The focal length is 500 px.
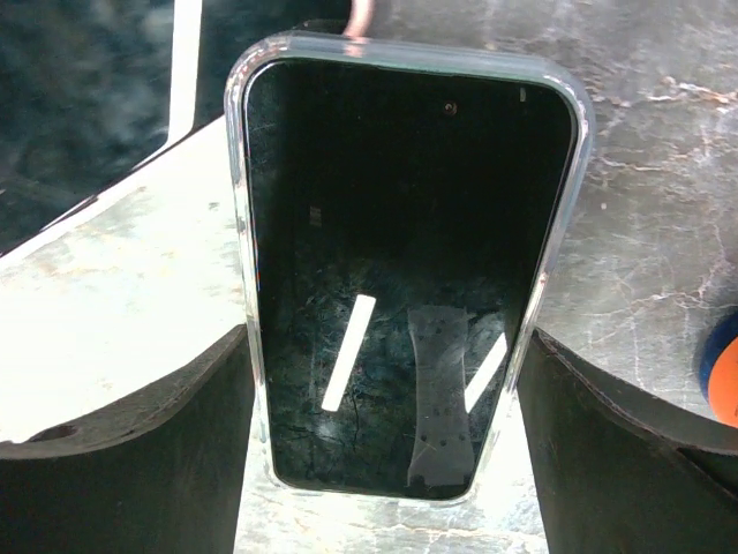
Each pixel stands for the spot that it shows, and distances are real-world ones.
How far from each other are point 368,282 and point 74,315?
11.7 centimetres

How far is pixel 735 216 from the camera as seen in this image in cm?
13.6

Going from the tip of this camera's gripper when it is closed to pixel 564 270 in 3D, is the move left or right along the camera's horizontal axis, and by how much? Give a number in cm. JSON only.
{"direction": "right", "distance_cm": 5.4}

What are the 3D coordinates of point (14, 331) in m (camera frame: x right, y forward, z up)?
(-0.127, 0.184, -0.020)

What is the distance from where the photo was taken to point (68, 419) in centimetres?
20.5

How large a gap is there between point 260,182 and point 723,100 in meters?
0.12

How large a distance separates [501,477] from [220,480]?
0.13m

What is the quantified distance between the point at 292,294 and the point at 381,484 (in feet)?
0.25

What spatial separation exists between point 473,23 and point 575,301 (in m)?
0.09

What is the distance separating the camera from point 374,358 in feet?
0.44

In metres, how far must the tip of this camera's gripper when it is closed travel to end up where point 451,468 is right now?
0.05

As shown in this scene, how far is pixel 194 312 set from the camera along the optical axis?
0.17 metres

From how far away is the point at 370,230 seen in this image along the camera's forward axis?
0.12 m

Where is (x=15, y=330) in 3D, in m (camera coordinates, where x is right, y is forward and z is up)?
(-0.126, 0.184, -0.019)

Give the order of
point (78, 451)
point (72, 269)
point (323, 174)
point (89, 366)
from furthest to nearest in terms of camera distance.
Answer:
point (89, 366)
point (72, 269)
point (323, 174)
point (78, 451)

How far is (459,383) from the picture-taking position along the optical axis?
0.453 feet

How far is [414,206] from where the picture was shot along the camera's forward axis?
4.36 inches

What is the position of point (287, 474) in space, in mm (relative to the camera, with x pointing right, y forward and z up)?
(-26, 163, -64)

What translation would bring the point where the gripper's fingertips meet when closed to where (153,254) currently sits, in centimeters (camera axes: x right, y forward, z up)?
(-7.5, 1.3, 2.5)

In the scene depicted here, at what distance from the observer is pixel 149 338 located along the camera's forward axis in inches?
7.07

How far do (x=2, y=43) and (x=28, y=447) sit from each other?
10.5cm

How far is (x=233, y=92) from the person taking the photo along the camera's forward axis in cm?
10.0

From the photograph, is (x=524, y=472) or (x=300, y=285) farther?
(x=524, y=472)

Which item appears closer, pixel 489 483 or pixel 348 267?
pixel 348 267

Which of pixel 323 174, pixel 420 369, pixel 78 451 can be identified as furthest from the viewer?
pixel 420 369

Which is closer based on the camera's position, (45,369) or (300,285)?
(300,285)

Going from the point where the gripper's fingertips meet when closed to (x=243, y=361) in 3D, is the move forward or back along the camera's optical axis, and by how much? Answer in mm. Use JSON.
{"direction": "back", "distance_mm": 23}
